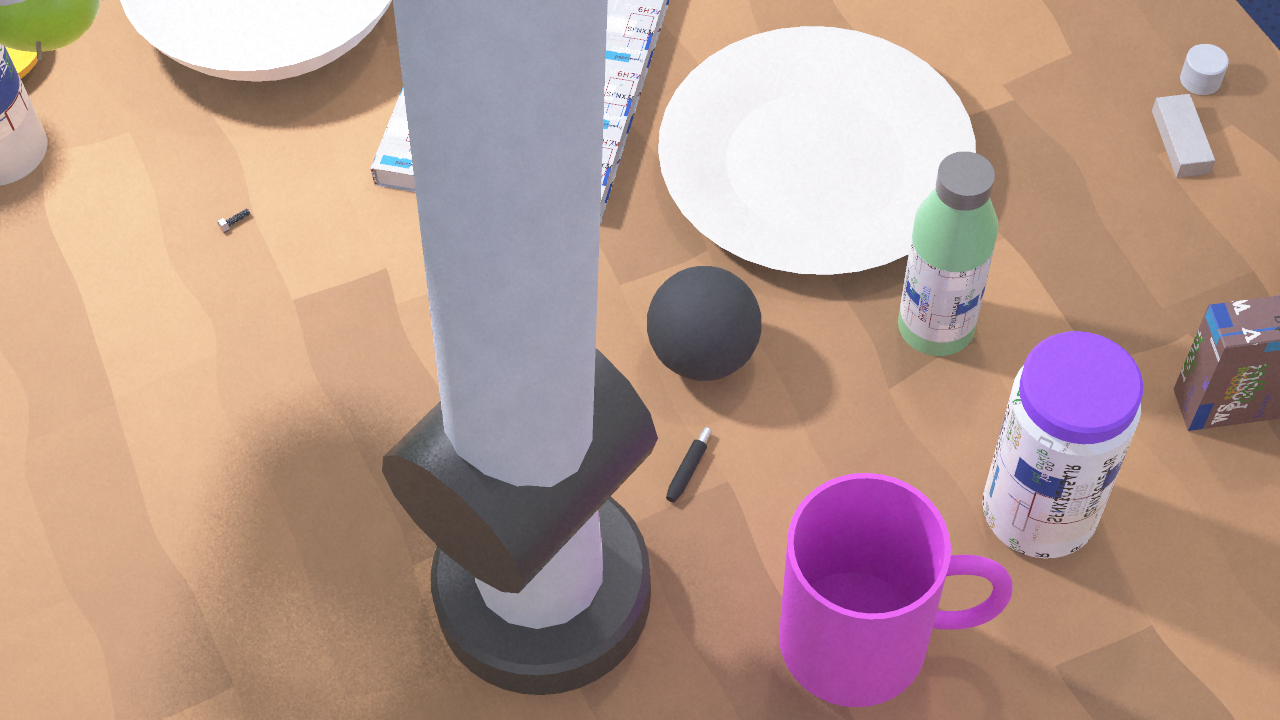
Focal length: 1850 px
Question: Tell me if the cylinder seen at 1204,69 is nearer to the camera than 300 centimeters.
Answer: yes

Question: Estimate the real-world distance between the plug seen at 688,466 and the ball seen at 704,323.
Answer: Roughly 8.2 centimeters.

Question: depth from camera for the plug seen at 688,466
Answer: Approximately 104.8 centimeters.

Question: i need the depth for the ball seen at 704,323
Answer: Around 103.7 centimeters.

